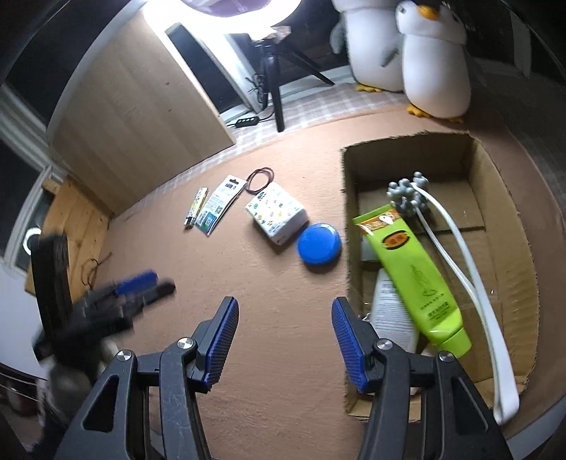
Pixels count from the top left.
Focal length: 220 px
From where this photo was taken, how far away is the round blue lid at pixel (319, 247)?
Around 23.8 cm
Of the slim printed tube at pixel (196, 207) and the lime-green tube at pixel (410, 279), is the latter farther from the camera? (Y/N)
N
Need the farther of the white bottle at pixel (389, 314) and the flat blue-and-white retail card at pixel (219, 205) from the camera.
The flat blue-and-white retail card
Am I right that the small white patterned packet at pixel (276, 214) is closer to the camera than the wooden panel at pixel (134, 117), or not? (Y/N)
Y
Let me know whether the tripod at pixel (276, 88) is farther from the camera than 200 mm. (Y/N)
Y
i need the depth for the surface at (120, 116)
Around 34.4 cm
